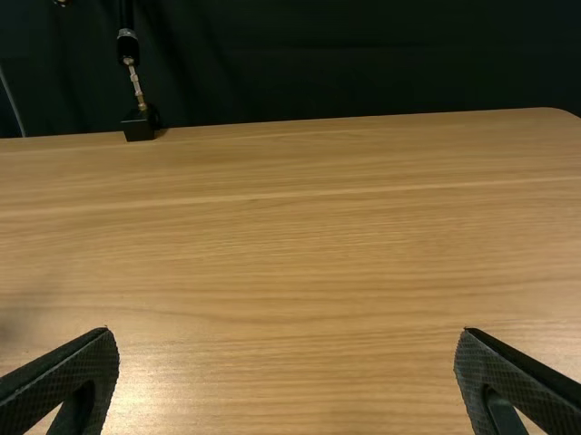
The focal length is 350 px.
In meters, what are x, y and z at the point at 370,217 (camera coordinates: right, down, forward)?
(0.091, -0.001, 0.373)

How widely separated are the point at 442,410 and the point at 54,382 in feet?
0.718

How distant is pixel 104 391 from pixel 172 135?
54.1 cm

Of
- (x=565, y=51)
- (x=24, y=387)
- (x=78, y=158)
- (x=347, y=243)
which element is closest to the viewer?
(x=24, y=387)

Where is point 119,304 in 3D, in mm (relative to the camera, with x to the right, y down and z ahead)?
(-140, 72, 296)

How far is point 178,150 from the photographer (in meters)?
0.532

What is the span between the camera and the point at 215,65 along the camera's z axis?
26.18 inches

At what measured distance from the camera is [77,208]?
418 mm

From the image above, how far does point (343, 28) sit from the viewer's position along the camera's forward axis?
0.609 m

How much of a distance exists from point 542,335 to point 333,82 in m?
0.544

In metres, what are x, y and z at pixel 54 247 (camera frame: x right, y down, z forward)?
(-0.239, 0.030, 0.361)

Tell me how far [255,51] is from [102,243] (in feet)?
1.498

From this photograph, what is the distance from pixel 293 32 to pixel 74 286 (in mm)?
538

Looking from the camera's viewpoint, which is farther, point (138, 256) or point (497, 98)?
point (497, 98)

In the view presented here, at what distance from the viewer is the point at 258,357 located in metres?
0.249

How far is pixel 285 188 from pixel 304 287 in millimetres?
161

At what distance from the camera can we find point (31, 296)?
0.308m

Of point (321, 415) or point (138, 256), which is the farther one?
point (138, 256)

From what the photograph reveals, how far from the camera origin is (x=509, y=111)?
0.589m

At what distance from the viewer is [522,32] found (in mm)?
588

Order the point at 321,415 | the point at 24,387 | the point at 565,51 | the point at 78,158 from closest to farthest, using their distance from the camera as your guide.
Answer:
the point at 24,387, the point at 321,415, the point at 78,158, the point at 565,51

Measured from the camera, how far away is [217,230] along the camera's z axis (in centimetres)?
37.0

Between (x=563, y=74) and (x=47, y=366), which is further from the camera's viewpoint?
(x=563, y=74)
